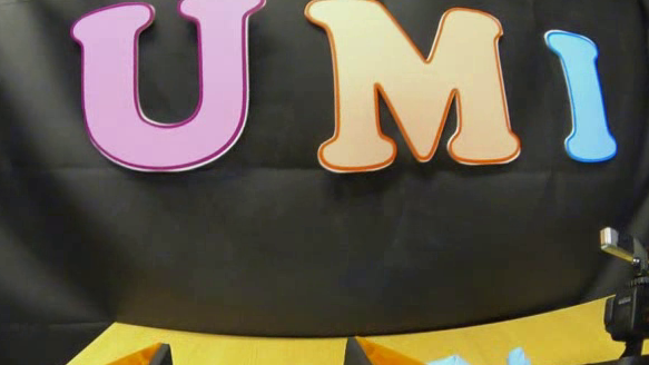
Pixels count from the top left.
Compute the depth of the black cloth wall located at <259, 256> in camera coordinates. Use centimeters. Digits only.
48.5
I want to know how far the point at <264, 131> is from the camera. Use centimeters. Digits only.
46.3
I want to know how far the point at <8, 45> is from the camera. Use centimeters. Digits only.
39.2
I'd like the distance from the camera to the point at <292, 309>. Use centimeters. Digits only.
50.8
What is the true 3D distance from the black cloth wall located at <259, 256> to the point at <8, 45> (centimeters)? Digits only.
61.2
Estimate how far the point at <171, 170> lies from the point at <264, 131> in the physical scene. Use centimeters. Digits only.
13.9
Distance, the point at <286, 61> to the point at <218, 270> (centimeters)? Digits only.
35.2
